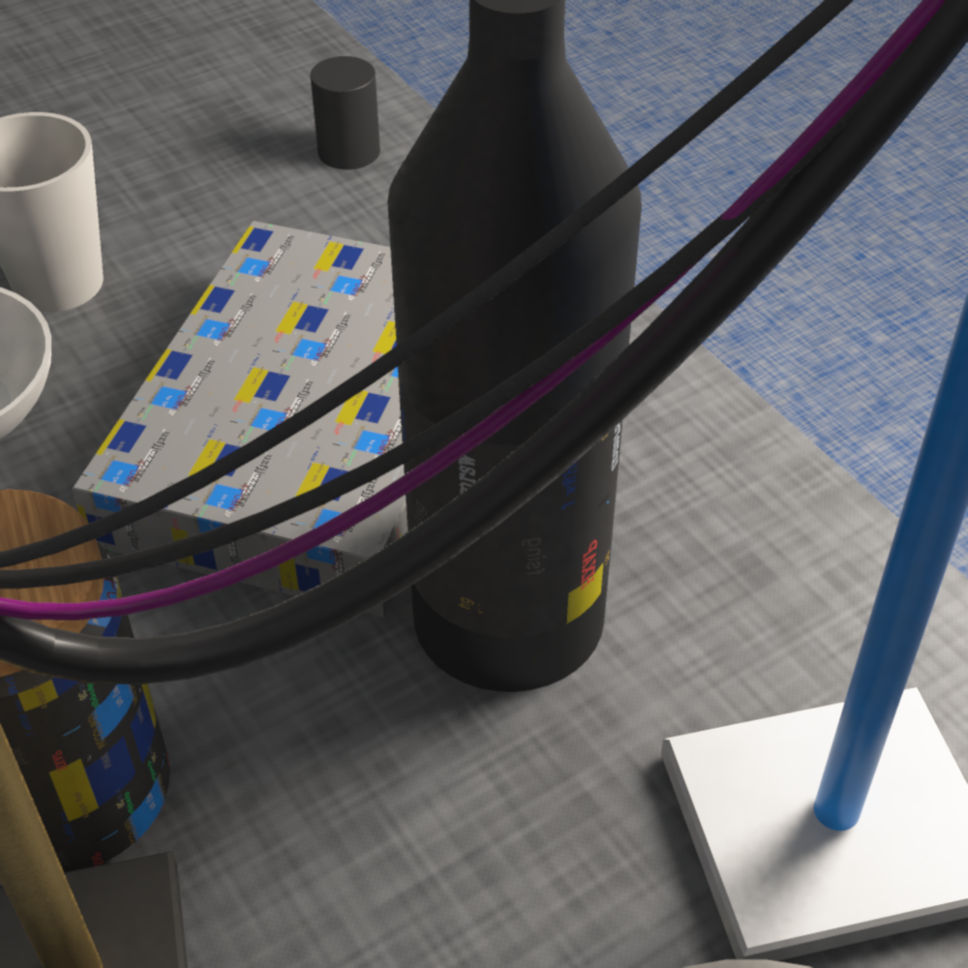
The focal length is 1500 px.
Which is at less depth: the bottle @ (x=445, y=244) or the cylinder @ (x=346, y=112)? -> the bottle
Which is at less depth: the point at (x=701, y=760) or the point at (x=254, y=347)? -> the point at (x=701, y=760)
Which is at less depth: the point at (x=681, y=748) or the cup @ (x=48, y=212)? -> the point at (x=681, y=748)
